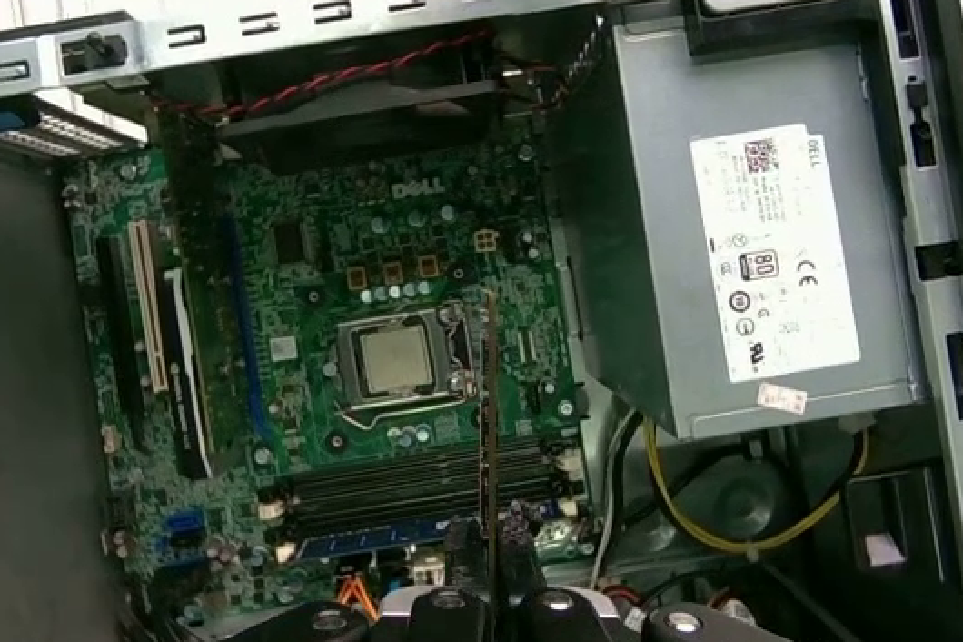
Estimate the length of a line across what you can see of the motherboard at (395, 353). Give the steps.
Physical span ~ 24.2 cm
Opposite edges: (96, 389), (565, 333)
Span in pixels = sqrt((565 - 96)**2 + (389 - 333)**2) = 472 px
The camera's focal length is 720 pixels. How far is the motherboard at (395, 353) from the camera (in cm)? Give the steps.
Depth = focal length * physical span / span in pixels = 720 * 24.2 / 472 = 36.9 cm
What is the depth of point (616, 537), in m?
0.364
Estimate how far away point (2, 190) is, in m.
0.323
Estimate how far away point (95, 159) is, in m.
0.370
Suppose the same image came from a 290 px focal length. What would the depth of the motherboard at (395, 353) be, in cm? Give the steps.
Depth = focal length * physical span / span in pixels = 290 * 24.2 / 472 = 14.9 cm
